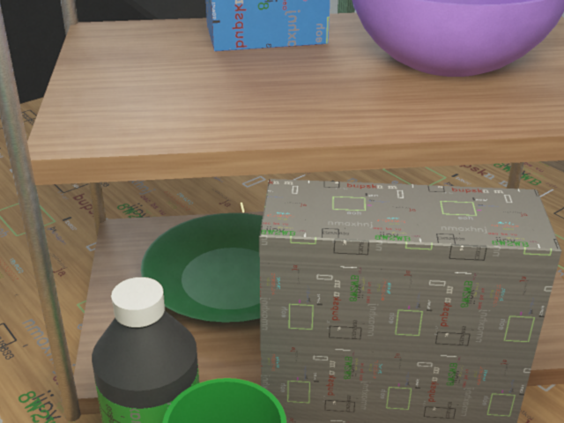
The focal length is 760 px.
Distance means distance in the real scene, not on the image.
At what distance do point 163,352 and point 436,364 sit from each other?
0.160 m

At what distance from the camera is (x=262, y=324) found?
0.442 meters

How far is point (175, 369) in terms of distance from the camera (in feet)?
1.493

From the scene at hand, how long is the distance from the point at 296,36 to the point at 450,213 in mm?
233

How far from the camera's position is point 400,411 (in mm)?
473

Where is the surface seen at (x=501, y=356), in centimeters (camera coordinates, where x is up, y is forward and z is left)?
(-8.3, 44.2, -12.6)

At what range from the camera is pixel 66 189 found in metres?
0.835

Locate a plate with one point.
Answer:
(209, 267)

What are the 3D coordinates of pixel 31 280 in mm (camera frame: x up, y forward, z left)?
(-64, 702, 233)

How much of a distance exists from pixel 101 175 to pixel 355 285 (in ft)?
0.545

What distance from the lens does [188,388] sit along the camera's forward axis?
46.8 cm

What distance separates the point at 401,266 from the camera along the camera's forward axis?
412mm

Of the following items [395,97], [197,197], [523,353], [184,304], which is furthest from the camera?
[197,197]

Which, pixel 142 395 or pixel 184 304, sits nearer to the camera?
pixel 142 395

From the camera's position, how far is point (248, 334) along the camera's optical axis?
0.620 meters

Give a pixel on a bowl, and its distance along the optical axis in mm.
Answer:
(458, 32), 493 mm

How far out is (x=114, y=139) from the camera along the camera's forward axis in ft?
1.543

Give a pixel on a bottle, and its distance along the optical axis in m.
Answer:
(142, 356), 0.447 m

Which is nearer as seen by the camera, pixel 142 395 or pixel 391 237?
pixel 391 237

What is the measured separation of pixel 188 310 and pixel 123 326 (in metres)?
0.170
